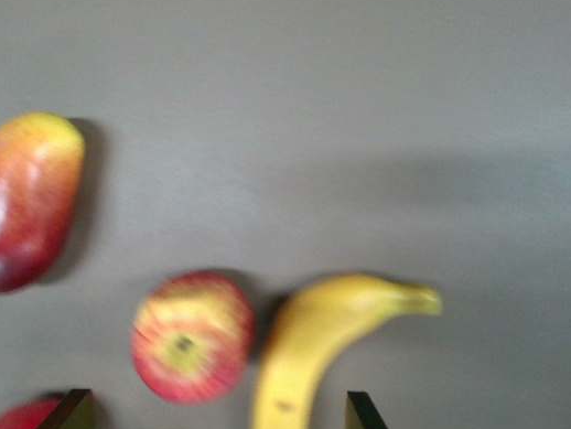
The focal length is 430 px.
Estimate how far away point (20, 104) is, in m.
0.290
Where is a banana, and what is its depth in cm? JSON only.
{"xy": [332, 313], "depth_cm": 24.8}
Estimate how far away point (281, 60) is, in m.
0.264
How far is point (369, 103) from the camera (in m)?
0.260
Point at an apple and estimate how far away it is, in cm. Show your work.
Pixel: (194, 322)
Endpoints: (192, 272), (192, 403)
Span in pixels = 403 - 272 = 131 px
Actual span ~ 7.6 cm
Distance from the camera = focal length * actual span / span in pixels = 430 * 7.6 / 131 = 24.9 cm
